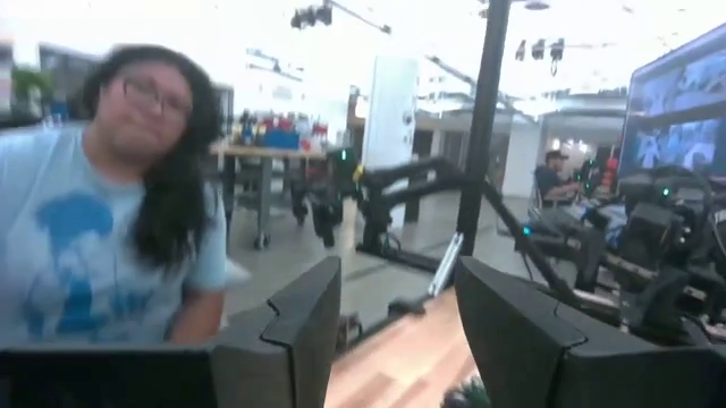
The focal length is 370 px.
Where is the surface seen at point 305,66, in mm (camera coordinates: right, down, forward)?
(-739, -1775, 4632)

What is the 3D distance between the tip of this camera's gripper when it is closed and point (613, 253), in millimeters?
552

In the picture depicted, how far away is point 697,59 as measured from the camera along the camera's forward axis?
1022 millimetres

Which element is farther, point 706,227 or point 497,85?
point 497,85

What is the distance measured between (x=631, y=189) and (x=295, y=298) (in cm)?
66.2

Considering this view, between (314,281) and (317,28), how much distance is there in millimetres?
4993

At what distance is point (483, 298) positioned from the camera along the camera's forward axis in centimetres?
8.6

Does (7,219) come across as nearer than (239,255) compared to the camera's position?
Yes

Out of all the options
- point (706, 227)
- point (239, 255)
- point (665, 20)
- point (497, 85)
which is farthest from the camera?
point (665, 20)

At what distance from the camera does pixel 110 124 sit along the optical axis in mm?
568

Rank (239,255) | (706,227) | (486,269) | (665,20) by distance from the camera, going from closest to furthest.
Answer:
(486,269) → (706,227) → (239,255) → (665,20)

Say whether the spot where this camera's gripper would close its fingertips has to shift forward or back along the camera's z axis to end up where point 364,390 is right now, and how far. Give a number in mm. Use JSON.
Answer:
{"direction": "forward", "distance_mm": 303}

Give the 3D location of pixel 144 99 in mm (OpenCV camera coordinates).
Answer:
(-348, -170, 577)

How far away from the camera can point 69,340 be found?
553 mm

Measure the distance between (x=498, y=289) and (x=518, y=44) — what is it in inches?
196.54

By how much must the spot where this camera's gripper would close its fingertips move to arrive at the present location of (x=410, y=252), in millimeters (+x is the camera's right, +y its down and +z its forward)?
(105, 97, 821)

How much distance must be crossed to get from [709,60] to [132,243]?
141.3 cm

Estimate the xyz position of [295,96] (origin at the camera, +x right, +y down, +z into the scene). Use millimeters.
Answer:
(-876, -1401, 4684)

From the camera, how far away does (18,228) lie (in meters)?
0.518

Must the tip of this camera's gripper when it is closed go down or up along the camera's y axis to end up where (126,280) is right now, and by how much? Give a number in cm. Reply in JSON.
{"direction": "down", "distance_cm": 9.9}

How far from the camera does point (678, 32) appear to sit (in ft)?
12.310

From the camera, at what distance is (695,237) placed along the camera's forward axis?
49.9 centimetres

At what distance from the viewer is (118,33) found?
3777 mm

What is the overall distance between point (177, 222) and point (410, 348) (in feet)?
1.408

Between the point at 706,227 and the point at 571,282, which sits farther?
the point at 571,282

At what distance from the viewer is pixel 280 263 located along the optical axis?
124.72 inches

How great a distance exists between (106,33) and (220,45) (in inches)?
44.11
